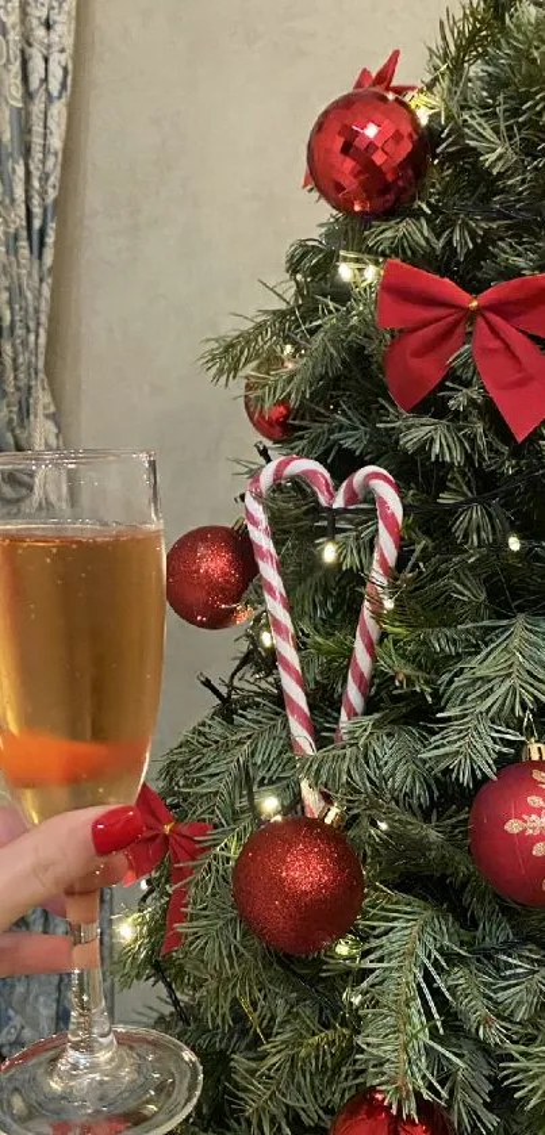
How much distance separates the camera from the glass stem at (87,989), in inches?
21 in
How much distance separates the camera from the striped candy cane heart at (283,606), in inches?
28 in
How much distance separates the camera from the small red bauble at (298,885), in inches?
24 in
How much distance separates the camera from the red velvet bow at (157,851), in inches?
29 in
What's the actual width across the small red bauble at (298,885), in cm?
6 cm
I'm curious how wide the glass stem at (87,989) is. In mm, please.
11 mm
